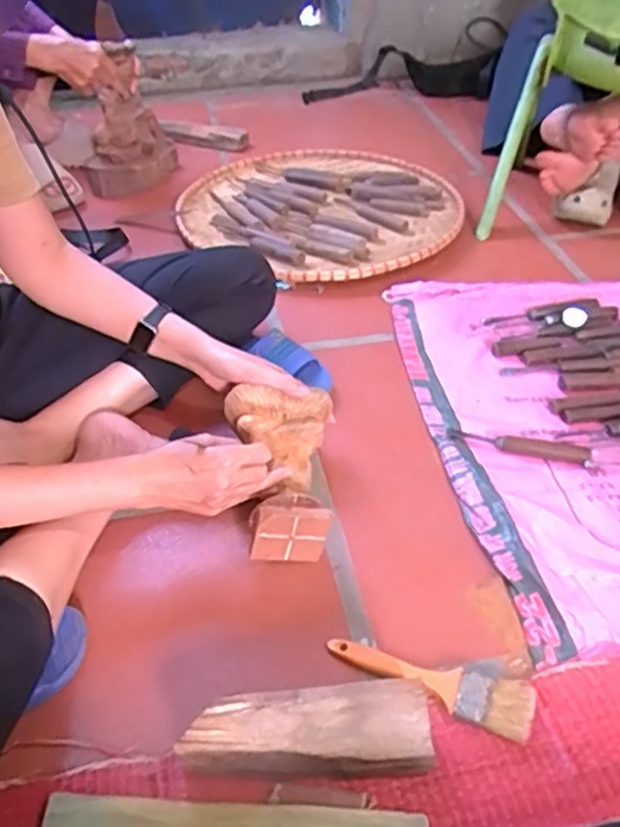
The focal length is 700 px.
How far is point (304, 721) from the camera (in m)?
0.537
